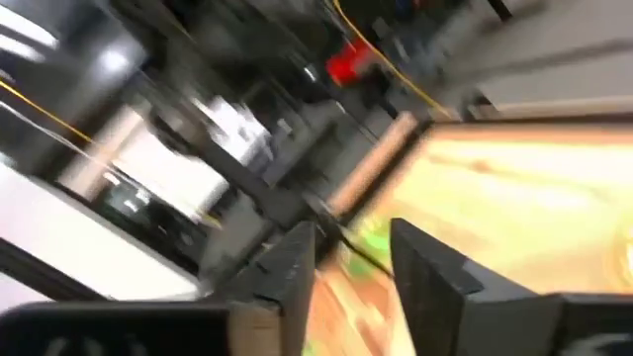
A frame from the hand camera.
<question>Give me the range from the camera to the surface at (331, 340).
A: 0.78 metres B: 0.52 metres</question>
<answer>B</answer>
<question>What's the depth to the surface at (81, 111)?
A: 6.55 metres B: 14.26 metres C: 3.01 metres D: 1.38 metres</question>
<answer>C</answer>
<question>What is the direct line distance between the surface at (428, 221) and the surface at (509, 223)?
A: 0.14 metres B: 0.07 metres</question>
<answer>A</answer>
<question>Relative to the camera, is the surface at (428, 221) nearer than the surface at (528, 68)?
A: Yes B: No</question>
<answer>A</answer>
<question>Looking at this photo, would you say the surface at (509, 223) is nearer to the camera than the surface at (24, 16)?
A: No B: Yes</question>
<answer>B</answer>
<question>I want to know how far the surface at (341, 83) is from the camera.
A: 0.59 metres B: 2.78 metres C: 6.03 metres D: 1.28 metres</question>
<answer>B</answer>
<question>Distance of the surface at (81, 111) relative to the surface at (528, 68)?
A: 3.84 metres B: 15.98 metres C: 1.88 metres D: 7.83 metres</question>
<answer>A</answer>
